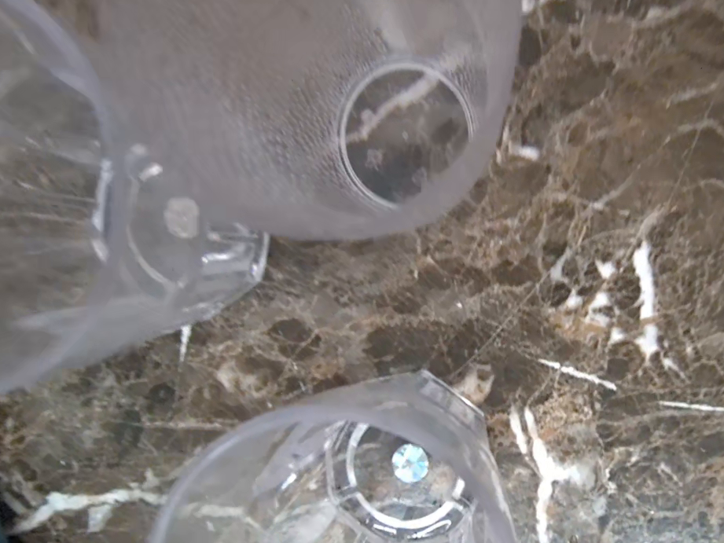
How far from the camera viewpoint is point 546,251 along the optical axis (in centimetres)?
18.4

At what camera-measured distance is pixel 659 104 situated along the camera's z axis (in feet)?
0.567

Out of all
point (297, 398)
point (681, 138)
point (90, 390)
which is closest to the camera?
point (681, 138)

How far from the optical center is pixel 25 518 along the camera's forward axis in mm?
240

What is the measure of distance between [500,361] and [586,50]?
0.356 feet

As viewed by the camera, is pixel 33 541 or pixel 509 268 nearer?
pixel 509 268

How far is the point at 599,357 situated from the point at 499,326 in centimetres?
3.8

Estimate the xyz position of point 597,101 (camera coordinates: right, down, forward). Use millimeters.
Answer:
(84, -57, 179)

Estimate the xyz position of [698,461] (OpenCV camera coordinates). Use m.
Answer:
(0.123, 0.066, 0.168)

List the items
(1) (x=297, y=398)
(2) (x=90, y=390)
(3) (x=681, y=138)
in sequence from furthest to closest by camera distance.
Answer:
(2) (x=90, y=390) > (1) (x=297, y=398) > (3) (x=681, y=138)

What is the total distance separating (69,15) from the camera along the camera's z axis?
0.231 metres

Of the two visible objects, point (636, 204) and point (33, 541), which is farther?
point (33, 541)

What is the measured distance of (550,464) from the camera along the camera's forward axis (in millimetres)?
183

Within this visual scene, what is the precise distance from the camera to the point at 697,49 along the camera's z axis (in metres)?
0.169

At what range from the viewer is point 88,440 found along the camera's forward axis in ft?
0.762

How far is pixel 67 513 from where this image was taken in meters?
0.235

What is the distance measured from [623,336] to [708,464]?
5.5 centimetres

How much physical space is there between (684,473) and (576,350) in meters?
0.059

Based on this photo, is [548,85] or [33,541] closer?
[548,85]

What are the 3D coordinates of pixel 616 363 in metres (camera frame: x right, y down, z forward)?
(0.093, 0.031, 0.176)

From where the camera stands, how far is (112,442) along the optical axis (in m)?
0.229

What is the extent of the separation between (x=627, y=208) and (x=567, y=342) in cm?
5.0

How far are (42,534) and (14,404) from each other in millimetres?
50
